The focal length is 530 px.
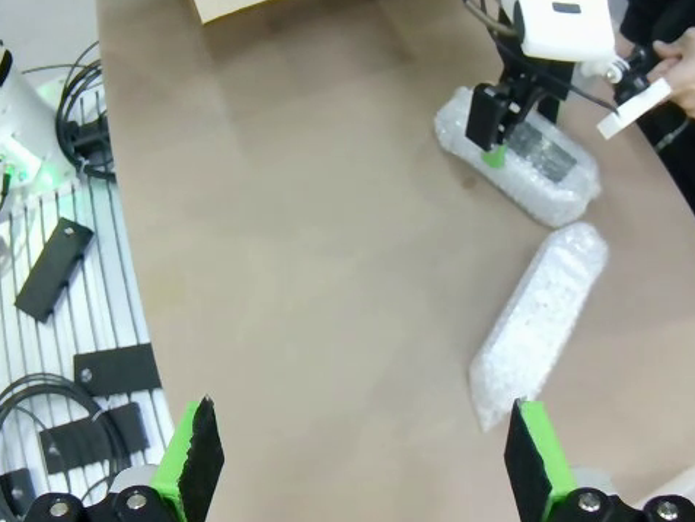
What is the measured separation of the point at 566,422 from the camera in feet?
1.46

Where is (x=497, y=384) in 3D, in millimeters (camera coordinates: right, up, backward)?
(116, -94, -389)

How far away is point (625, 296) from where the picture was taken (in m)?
0.48

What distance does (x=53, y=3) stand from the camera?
2008mm

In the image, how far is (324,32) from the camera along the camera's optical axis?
627 millimetres

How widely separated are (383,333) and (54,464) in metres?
0.45

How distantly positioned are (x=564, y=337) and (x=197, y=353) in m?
0.33

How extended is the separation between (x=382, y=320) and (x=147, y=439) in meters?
0.33

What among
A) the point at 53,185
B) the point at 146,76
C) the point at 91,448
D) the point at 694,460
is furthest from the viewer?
the point at 53,185

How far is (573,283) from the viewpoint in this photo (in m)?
0.41

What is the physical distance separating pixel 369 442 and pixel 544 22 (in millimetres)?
364

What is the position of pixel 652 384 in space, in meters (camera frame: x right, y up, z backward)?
(0.300, -0.120, -0.451)

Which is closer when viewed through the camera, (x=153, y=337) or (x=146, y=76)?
(x=153, y=337)

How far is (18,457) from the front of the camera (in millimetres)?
578

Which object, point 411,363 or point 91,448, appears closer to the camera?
point 411,363

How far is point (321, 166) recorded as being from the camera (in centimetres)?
55.2

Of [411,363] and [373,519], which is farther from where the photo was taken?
[411,363]

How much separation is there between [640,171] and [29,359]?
2.665 feet

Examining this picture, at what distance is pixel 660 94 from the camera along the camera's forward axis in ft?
1.14

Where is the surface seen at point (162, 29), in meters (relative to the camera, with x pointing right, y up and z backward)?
(-0.252, 0.317, -0.649)

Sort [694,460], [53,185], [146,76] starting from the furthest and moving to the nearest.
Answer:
[53,185] → [146,76] → [694,460]

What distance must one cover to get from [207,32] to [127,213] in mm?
274

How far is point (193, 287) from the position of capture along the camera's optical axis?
0.51 m
